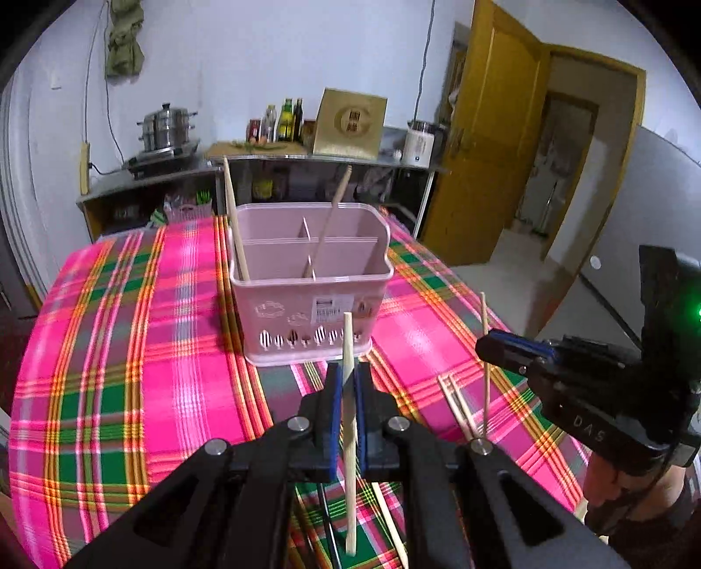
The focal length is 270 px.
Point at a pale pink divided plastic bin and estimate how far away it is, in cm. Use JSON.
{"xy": [290, 314], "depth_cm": 24.2}
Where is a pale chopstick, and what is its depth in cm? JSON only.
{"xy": [239, 251], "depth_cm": 22.1}
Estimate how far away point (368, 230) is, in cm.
28.3
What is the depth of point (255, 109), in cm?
112.1
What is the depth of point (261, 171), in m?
1.265
